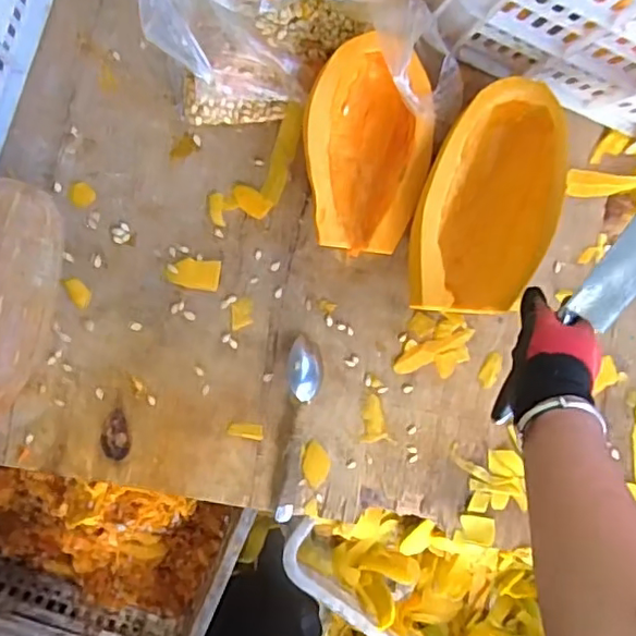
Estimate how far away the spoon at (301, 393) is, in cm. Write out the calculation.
Edges: (304, 335), (288, 520)
True span across the line of sight ≈ 20.3 cm
Span in pixels = √((304 - 288)² + (520 - 335)²) = 186 px
Focal length ≈ 630 px
Distance = focal length · true span / span in pixels = 630 · 20.3 / 186 = 68.8 cm
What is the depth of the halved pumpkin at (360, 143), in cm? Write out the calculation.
Edges: (370, 31), (370, 253)
True span across the line of sight ≈ 23.3 cm
Span in pixels = 253 - 31 = 222 px
Distance = focal length · true span / span in pixels = 630 · 23.3 / 222 = 66.1 cm
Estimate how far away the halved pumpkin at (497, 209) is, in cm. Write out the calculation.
Edges: (531, 78), (460, 313)
True span across the line of sight ≈ 26.1 cm
Span in pixels = √((531 - 460)² + (313 - 78)²) = 245 px
Distance = focal length · true span / span in pixels = 630 · 26.1 / 245 = 67.1 cm
